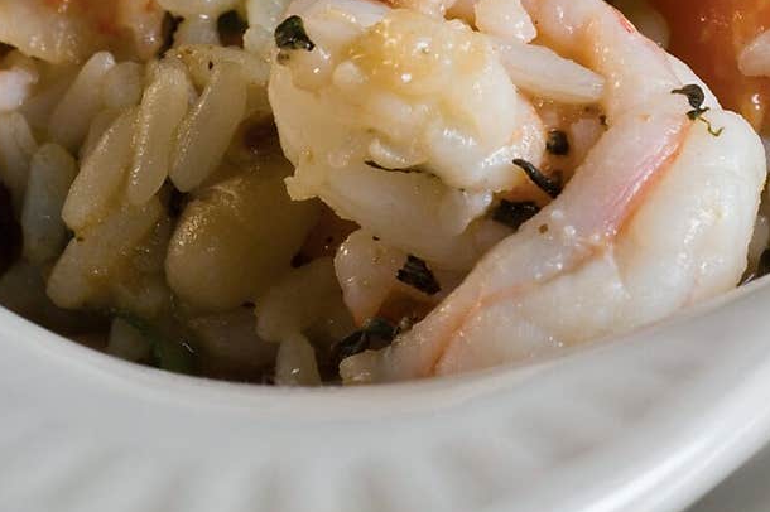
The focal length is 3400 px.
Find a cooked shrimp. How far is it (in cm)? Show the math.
Position in the image: (511, 153)
Endpoints: (294, 13), (725, 289)
Size in the image = √((725 - 294)² + (289 - 13)²) = 512 px
Actual size ≈ 3.7 cm
Distance = focal length · actual size / size in the image = 3400 · 3.7 / 512 = 24.6 cm
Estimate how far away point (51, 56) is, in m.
0.282
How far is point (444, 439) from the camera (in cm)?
23.4
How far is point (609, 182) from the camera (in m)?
0.244
